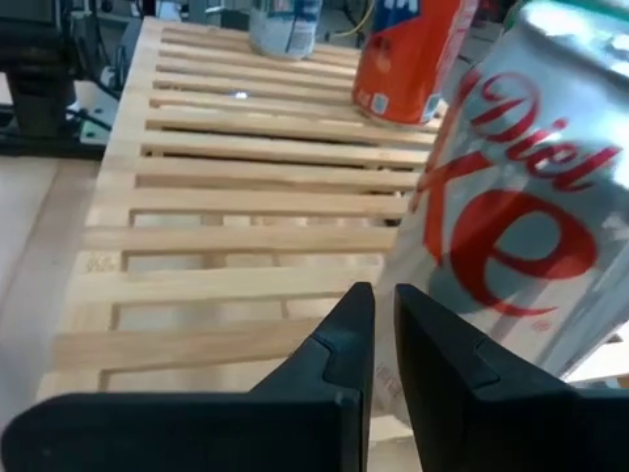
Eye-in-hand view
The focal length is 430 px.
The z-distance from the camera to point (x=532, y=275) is 3 inches.
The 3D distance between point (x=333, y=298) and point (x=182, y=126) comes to 6 inches.
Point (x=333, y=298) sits 7 inches from the camera.
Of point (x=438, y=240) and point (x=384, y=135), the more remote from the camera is point (x=384, y=135).
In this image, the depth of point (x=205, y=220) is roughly 8 inches.
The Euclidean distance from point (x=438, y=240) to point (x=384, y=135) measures 8 inches.
